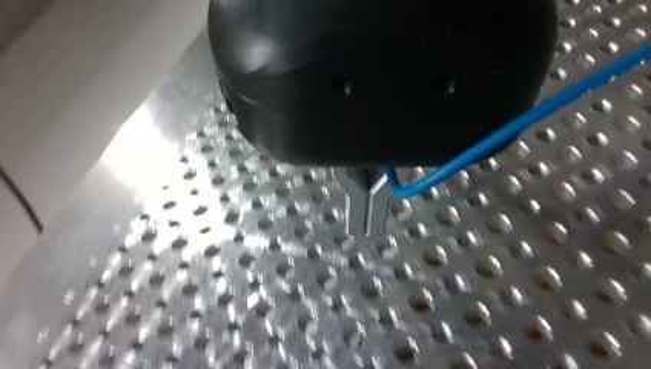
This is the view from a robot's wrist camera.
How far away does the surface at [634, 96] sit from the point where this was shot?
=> 204 millimeters
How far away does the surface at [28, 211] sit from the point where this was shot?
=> 313 millimeters
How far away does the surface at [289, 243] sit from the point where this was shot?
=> 209 millimeters
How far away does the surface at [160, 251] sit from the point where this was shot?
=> 227 millimeters
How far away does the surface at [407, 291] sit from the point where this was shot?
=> 181 millimeters
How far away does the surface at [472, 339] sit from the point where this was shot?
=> 164 millimeters
